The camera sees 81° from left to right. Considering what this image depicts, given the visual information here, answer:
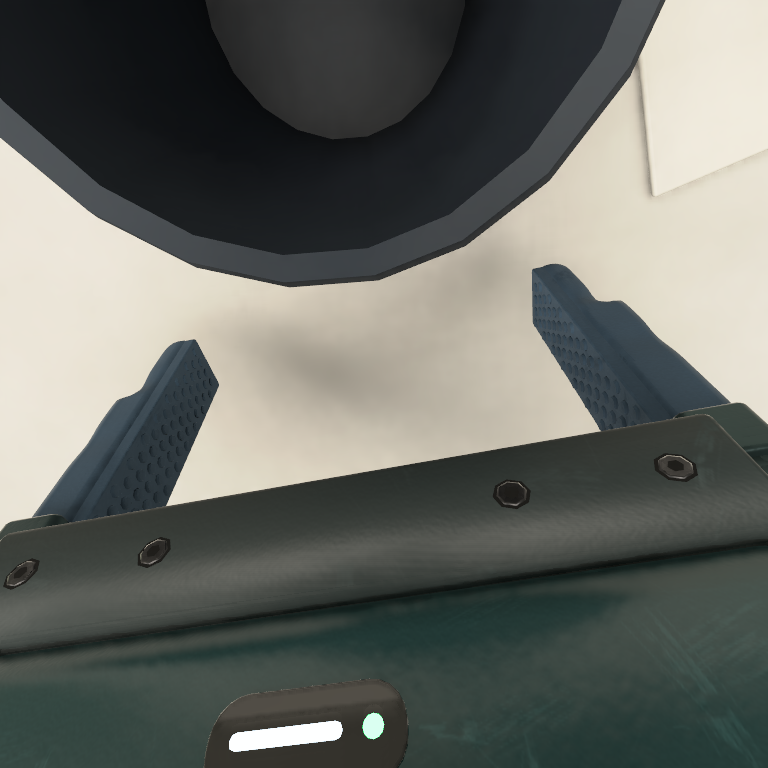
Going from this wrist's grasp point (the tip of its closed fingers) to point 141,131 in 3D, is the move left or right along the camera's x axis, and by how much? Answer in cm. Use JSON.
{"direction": "left", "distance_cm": 3.3}

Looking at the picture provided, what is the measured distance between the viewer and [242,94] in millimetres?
134

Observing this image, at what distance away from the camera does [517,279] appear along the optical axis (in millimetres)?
189

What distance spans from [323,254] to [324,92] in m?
0.111

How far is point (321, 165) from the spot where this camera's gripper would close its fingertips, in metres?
0.053

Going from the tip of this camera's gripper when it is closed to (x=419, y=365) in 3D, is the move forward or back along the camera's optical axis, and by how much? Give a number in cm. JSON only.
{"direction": "forward", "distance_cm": 6.1}

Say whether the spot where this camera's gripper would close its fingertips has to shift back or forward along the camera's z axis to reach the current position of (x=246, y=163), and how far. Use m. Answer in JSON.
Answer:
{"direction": "back", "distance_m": 0.056}

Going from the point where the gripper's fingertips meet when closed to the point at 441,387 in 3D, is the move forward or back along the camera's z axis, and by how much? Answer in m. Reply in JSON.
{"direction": "forward", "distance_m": 0.069}

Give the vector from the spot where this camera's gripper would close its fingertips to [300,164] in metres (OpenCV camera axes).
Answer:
(-0.014, -0.036, -0.042)

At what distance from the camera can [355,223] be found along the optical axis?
0.072 metres

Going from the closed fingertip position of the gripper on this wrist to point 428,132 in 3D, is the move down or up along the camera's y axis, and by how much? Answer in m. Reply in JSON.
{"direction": "up", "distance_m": 0.041}

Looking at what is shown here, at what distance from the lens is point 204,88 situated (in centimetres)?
11.0

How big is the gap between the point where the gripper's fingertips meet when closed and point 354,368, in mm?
62

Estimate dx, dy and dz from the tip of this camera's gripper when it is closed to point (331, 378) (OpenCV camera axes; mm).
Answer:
(-19, 15, 64)

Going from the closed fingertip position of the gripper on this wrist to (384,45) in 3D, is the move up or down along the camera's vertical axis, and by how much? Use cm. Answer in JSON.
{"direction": "up", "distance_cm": 8.5}

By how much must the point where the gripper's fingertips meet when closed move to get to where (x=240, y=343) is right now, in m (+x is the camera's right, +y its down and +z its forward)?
(-0.058, 0.000, 0.051)

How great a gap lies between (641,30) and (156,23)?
0.100 meters

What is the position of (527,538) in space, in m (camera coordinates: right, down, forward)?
(0.017, 0.018, 0.054)

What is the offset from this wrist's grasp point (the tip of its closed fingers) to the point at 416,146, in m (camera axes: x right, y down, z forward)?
(0.014, -0.037, -0.047)

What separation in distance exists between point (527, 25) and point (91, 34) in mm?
71
